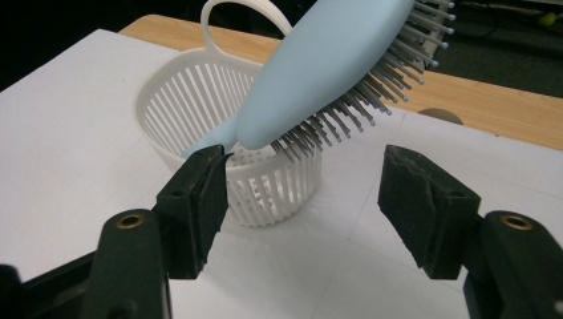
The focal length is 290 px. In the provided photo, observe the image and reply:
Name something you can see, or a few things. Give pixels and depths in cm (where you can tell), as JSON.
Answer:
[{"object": "hairbrush", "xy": [319, 65], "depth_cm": 10.3}, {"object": "basket", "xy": [231, 153]}]

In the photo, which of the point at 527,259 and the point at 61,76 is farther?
the point at 61,76

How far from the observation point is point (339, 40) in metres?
0.10

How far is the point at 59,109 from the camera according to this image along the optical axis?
0.37 m

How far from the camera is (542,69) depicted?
1.29m

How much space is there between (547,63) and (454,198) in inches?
69.53

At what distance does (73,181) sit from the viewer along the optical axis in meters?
0.29

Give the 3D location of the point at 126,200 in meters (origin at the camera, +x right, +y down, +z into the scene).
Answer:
(-0.143, 0.038, 0.267)

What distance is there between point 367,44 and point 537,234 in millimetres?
66

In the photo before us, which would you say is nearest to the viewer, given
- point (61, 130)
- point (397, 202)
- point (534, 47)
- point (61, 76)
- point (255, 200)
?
point (397, 202)

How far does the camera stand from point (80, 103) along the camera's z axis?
14.53 inches

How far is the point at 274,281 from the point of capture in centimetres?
20.7

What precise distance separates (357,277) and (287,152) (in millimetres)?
109

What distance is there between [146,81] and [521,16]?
6.574ft

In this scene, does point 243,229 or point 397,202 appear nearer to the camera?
point 397,202

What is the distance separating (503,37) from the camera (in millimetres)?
1455

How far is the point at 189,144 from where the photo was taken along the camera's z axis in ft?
0.86

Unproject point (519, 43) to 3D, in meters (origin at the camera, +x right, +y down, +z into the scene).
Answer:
(1.181, -0.573, 1.417)
